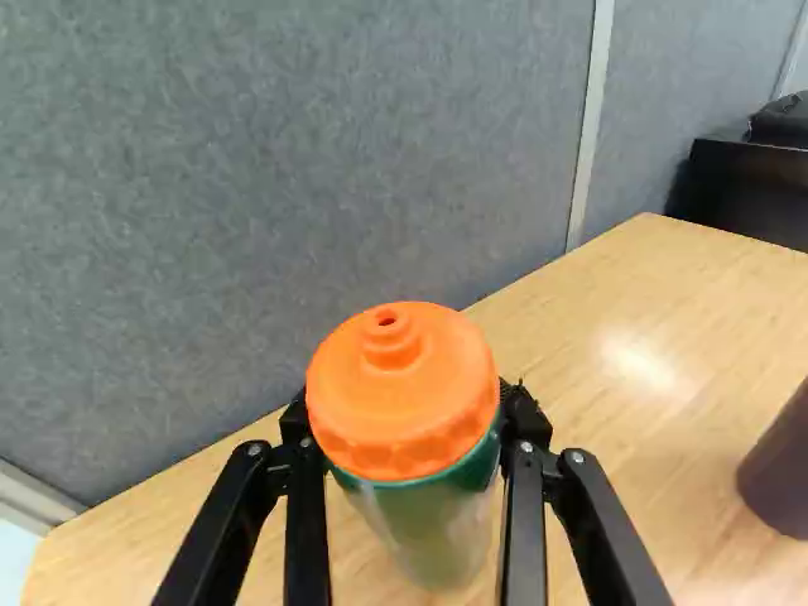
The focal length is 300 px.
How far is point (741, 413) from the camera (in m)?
0.287
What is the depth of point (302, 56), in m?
0.264
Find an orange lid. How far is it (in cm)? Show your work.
Location: (402, 381)
Edge pixels: (308, 414), (494, 367)
Apparent size = sqrt((494 - 308)^2 + (414 - 367)^2) = 192 px
True size ≈ 6.4 cm
Distance from the camera = focal length * true size / apparent size = 300 * 6.4 / 192 = 10.0 cm
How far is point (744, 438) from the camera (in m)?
0.269
